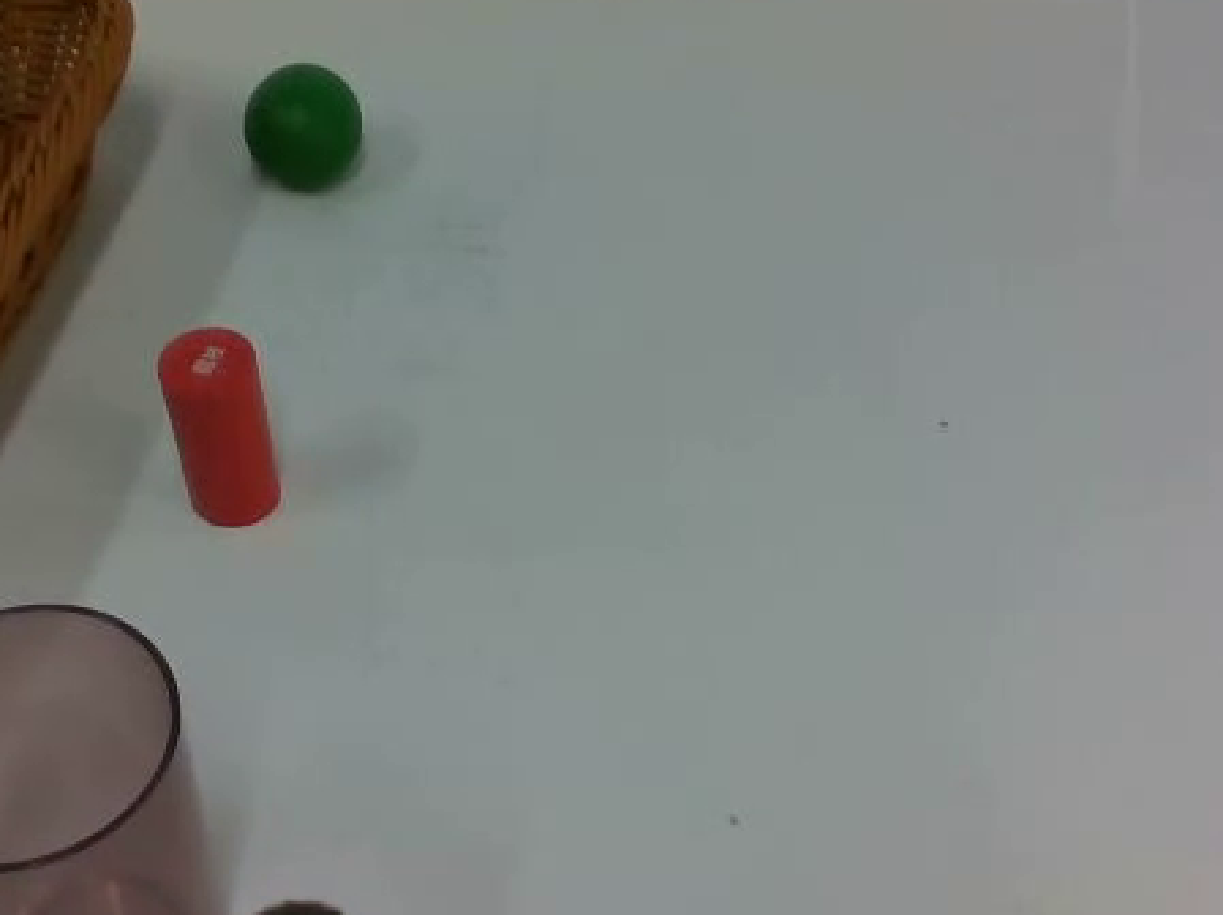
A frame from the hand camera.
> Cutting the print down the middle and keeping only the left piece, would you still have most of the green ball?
yes
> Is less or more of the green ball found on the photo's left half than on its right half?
more
